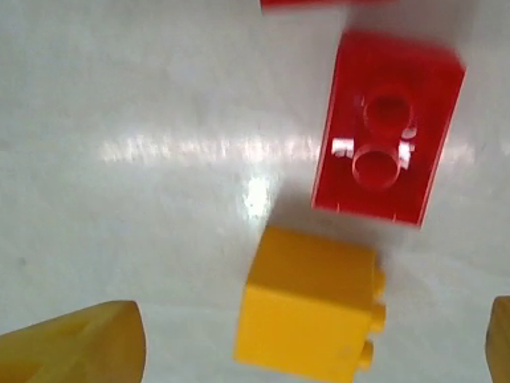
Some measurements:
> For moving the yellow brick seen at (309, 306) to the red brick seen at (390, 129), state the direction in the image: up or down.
up
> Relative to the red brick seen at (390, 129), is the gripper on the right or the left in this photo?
left
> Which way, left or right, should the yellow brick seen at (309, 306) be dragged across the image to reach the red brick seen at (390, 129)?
right
